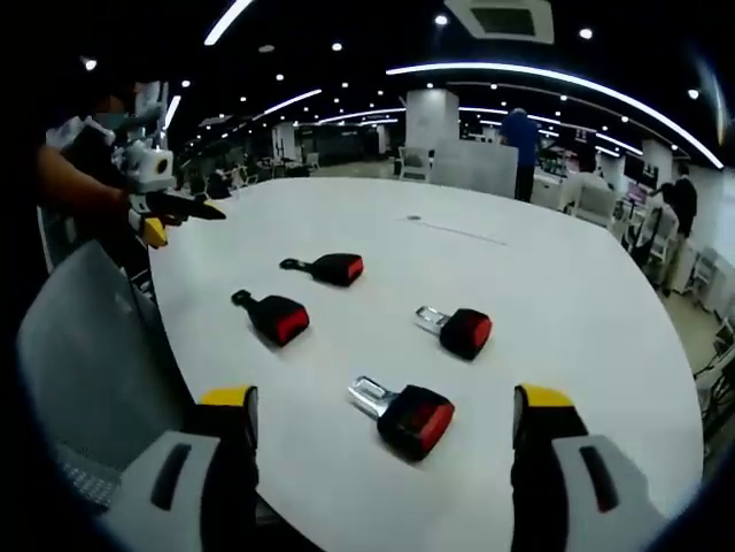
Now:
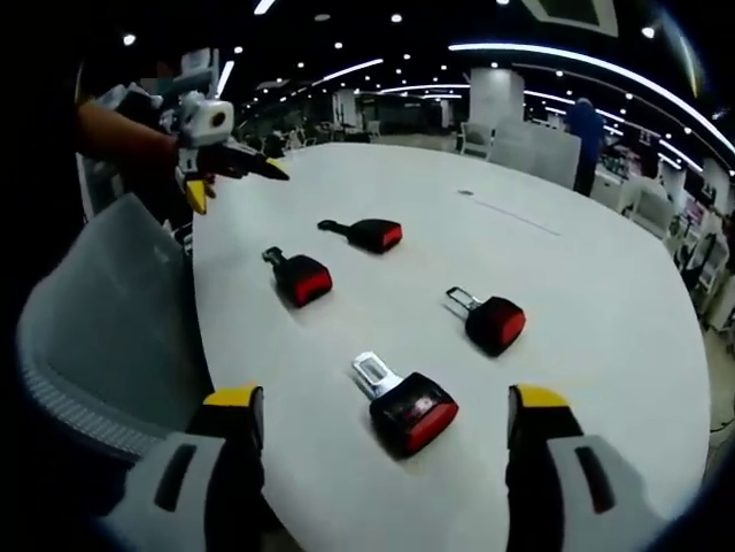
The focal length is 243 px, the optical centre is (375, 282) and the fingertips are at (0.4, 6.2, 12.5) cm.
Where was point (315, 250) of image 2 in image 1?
[281, 289]
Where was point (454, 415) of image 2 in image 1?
[451, 416]
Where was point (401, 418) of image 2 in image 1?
[411, 425]
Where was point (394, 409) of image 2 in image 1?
[402, 419]
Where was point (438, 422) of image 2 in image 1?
[441, 424]
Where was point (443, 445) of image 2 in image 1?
[446, 445]
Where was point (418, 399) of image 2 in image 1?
[421, 406]
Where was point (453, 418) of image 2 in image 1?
[450, 418]
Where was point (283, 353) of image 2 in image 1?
[276, 391]
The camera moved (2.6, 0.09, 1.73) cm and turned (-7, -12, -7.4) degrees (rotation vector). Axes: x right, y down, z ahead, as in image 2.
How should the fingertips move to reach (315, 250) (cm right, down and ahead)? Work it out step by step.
Match in image 1: (281, 289)
Lens distortion: too large to triangulate
Estimated depth ≈ 34.7 cm
Right of the camera ≈ -8.9 cm
Down from the camera ≈ -4.7 cm
Offset = (right, down, depth) − fingertips = (-8.9, -4.7, 34.7) − (0.4, 6.2, 12.5) = (-9.3, -10.9, 22.2) cm
Between the fingers? no
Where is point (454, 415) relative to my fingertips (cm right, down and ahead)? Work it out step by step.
Match in image 1: (451, 416)
Lens distortion: large, but it has little effect on this depth
Corrected for the turn = (451, 416) rotated by (7, 12, 7.4) degrees = (487, 401)
Shift in x = 487 − 454 = 33 px
Pixels from centre = 487 − 375 = 112 px
Depth = (focal length × move right − pixels from centre × move ahead) / shift = (243 × 2.6 − 112 × 1.73) / 33 = (631.8 − 193.76) / 33 = 438.04 / 33 = 13.3 cm
Right of the camera ≈ 5.0 cm
Down from the camera ≈ 8.5 cm
Offset = (right, down, depth) − fingertips = (5.0, 8.5, 13.3) − (0.4, 6.2, 12.5) = (4.6, 2.3, 0.8) cm
Between the fingers? no
